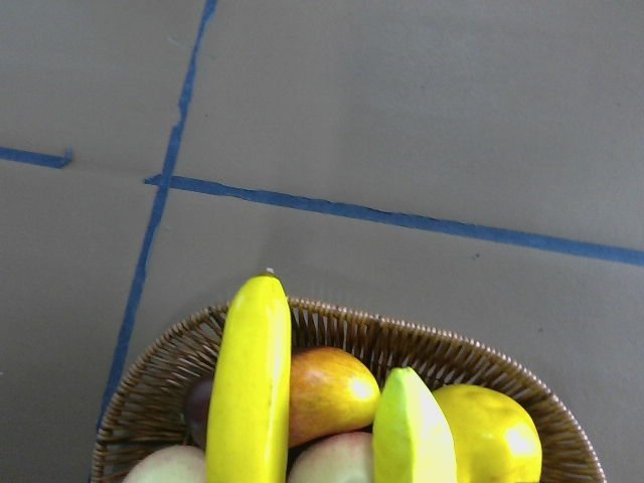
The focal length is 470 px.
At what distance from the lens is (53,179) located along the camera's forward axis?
1.257 feet

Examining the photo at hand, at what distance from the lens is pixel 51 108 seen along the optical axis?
393 mm

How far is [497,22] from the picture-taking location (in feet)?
1.15

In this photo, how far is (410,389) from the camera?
21.9 centimetres

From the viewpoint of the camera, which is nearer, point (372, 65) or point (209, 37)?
point (372, 65)

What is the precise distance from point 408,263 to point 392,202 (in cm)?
4.6

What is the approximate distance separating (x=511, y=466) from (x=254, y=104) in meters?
0.30

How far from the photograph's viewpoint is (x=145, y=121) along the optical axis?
37.9 cm

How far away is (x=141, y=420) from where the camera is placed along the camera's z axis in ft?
1.03

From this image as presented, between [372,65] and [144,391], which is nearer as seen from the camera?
[144,391]

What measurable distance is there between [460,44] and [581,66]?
0.09 m

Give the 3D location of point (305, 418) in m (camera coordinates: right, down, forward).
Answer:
(-0.010, 0.103, 0.269)

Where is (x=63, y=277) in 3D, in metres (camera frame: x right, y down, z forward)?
(-0.206, 0.030, 0.370)

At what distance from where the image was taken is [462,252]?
33.0cm

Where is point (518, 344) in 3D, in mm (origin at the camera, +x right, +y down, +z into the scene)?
(133, 71, 317)

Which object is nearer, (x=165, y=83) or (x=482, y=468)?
(x=482, y=468)

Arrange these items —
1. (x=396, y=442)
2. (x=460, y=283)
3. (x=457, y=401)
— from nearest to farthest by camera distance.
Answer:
(x=396, y=442), (x=457, y=401), (x=460, y=283)

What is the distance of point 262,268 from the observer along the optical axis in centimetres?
34.8

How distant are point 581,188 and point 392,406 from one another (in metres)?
0.21

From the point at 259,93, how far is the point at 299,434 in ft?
0.83

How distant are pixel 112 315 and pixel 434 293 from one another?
0.802 feet

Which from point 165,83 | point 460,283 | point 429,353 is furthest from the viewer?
point 165,83

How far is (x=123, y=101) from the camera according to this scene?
0.38 meters
